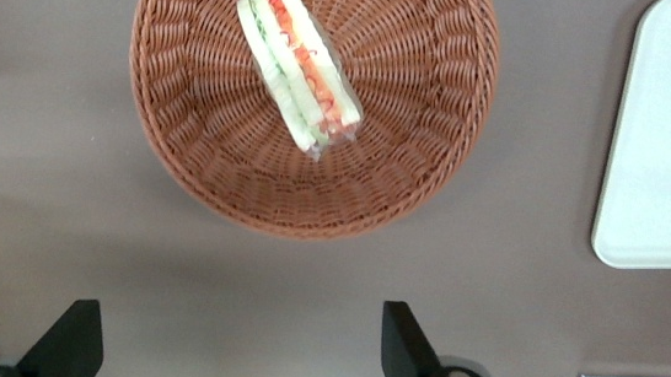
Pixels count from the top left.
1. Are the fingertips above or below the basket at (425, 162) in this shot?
below
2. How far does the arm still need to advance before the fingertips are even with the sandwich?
19.2 cm
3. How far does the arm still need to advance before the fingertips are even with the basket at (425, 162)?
25.6 cm
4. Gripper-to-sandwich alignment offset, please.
2.6 cm to the right and 8.7 cm up
